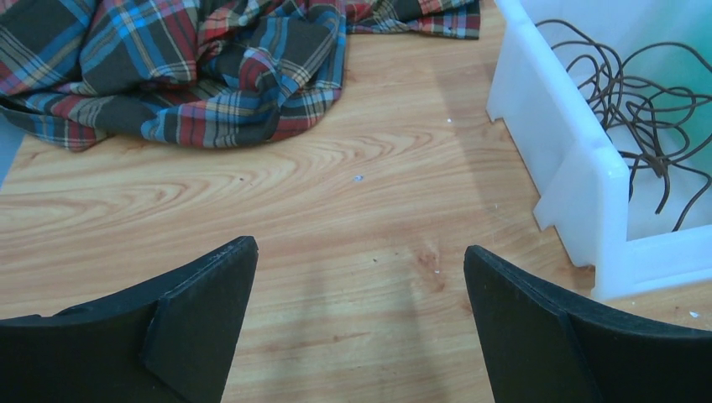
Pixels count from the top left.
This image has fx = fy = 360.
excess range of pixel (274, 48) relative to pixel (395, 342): 0.08 m
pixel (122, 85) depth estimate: 0.28 m
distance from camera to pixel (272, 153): 0.27 m
